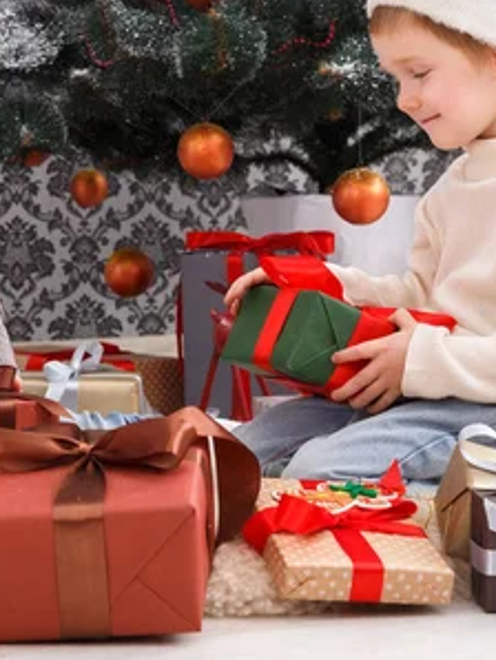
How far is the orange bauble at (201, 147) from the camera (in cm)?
259.4
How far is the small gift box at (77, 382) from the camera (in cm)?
222.9
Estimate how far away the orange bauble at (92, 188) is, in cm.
306.6
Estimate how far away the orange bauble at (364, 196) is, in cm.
255.1
